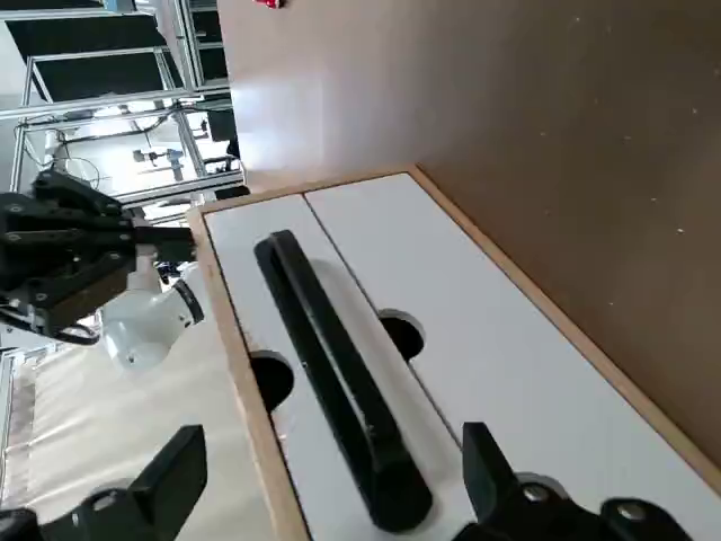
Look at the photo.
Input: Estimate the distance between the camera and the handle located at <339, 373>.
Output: 20.8 cm.
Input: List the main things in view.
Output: White panels with wooden edging, black handle, gripper fingers, another robot arm, metal frame, brown surface
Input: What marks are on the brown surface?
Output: It has small, scattered pale specks.
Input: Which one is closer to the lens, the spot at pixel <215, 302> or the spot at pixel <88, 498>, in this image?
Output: The spot at pixel <88, 498>.
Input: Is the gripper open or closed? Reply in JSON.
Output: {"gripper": "open"}
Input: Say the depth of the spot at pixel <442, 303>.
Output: 28.5 cm.
